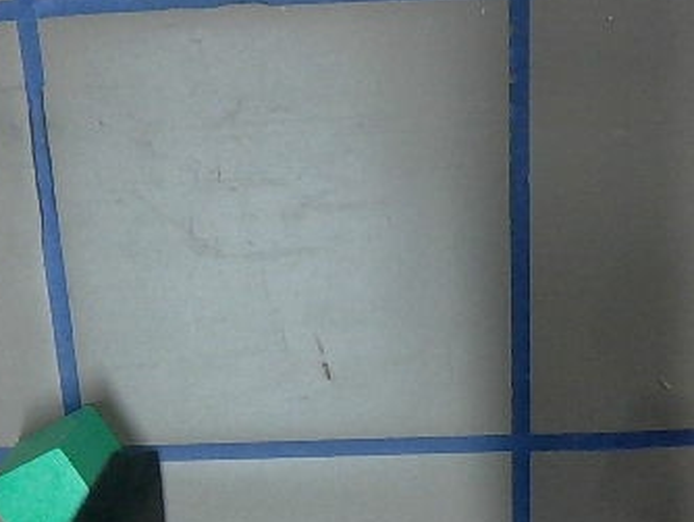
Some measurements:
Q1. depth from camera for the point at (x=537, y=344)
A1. 50.5 cm.

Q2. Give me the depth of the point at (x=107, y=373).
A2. 52.5 cm.

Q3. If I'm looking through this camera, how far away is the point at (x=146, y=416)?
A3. 53.1 cm.

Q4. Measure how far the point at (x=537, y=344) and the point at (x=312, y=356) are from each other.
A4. 11.8 cm.

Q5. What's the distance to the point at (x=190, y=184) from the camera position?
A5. 49.4 cm.

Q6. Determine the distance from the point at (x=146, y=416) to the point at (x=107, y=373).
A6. 3.2 cm.

